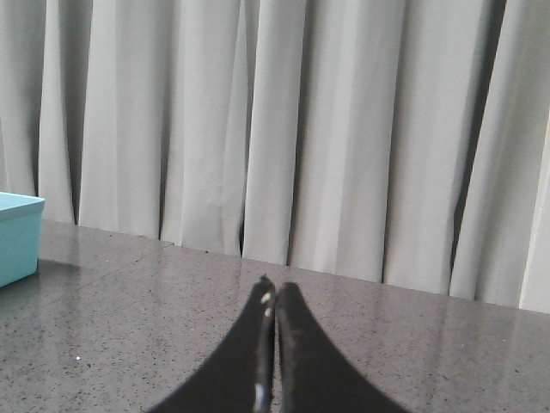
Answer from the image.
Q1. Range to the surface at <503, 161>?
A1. Roughly 24.5 inches.

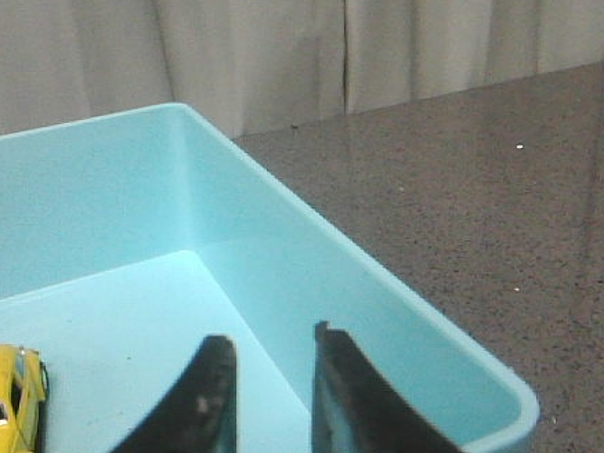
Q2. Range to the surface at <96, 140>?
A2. Roughly 15.2 inches.

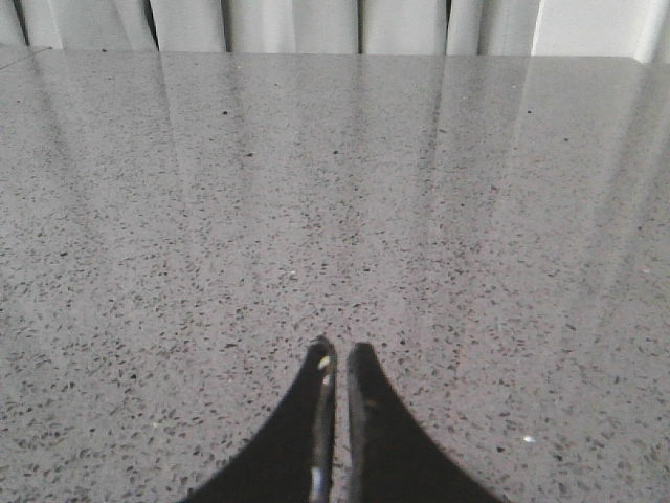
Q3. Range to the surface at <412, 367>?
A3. Roughly 7.7 inches.

